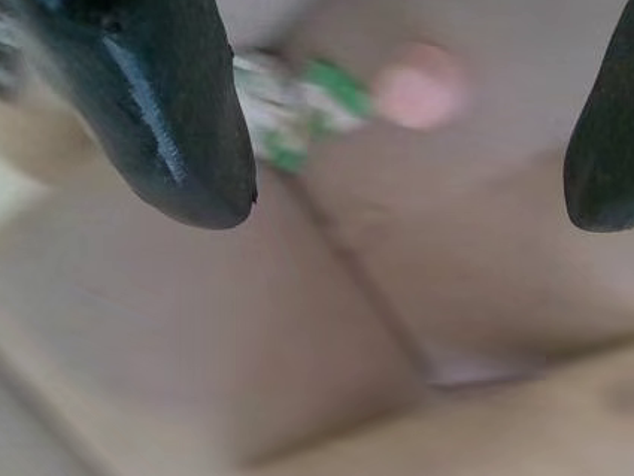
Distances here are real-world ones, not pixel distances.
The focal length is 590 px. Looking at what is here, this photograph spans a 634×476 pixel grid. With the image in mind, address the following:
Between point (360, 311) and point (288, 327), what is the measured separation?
11.1 centimetres

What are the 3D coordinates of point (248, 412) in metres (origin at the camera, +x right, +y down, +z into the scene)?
(-0.089, 0.232, 0.787)

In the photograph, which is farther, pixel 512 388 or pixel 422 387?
pixel 422 387

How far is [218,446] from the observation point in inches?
30.61

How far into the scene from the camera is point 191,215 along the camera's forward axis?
92 mm

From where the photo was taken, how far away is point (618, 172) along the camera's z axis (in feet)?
0.277

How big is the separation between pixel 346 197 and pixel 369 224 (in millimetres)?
46

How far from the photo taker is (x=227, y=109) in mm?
87

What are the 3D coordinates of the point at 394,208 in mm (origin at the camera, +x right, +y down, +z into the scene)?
(101, -38, 756)

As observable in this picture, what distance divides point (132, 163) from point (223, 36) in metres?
0.023

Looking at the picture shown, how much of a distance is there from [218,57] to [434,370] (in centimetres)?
85.8

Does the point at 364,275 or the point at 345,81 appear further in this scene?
the point at 364,275

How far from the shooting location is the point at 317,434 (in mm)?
808

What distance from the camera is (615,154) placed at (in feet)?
0.278

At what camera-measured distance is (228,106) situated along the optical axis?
0.088 m

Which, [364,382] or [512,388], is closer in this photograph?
[512,388]

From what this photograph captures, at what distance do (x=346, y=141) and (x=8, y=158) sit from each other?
53.9cm

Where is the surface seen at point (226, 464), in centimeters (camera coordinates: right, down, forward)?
(-11.8, 30.0, 77.9)

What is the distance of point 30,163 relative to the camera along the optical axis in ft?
3.001

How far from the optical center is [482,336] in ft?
2.605

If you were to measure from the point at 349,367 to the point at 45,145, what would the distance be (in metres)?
0.523
